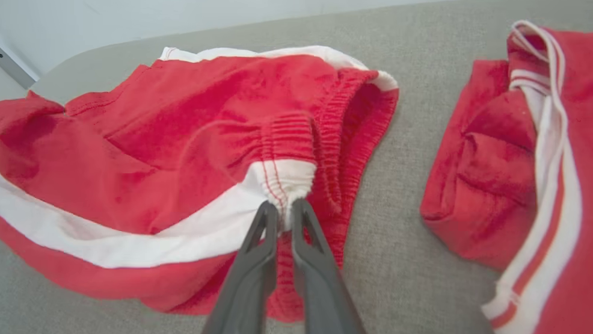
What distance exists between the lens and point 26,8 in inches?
29.31

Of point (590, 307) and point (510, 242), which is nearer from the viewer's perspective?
point (590, 307)

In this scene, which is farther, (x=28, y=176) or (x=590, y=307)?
(x=28, y=176)

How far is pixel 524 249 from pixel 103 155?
239 millimetres

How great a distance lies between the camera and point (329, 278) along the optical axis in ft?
0.224

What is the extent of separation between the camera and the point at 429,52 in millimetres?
226

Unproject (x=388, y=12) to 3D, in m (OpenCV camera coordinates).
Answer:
(0.092, -0.153, 0.296)

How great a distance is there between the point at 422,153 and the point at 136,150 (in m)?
0.194

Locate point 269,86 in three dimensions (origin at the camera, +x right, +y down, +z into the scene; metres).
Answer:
(-0.019, -0.056, 0.209)

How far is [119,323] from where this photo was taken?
160mm

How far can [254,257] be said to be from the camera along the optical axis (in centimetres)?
7.4

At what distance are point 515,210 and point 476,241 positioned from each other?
2.2 centimetres

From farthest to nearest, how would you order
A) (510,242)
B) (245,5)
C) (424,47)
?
(245,5), (424,47), (510,242)

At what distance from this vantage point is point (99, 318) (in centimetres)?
16.6

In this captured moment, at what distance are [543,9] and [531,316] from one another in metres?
0.255

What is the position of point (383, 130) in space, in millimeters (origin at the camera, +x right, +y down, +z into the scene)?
(52, -21, 176)

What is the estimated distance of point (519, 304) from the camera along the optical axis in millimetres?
97

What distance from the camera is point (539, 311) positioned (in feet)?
0.313

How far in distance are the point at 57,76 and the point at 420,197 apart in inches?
23.46

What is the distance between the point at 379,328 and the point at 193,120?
178 mm

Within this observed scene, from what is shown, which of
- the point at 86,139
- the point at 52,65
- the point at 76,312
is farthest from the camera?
the point at 52,65

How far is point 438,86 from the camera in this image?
0.195 metres
